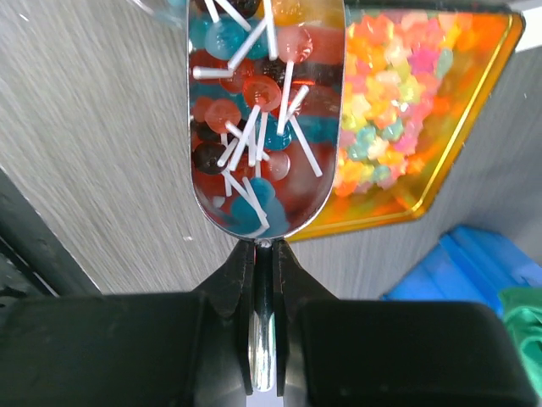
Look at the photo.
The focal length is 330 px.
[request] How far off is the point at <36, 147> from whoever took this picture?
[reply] ~21.2 cm.
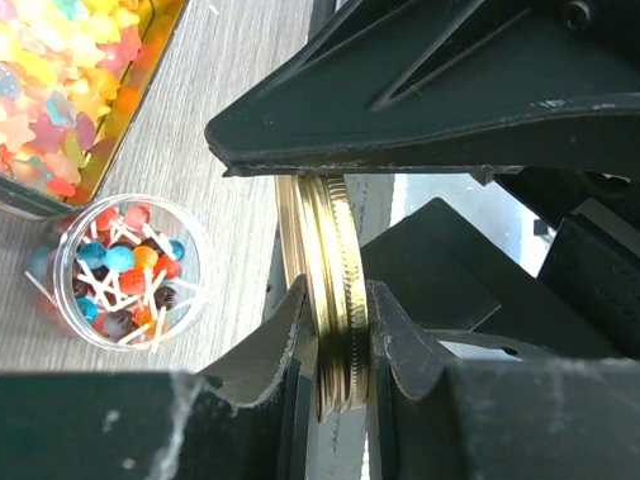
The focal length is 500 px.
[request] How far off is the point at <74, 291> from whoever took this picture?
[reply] ~26.0 cm.
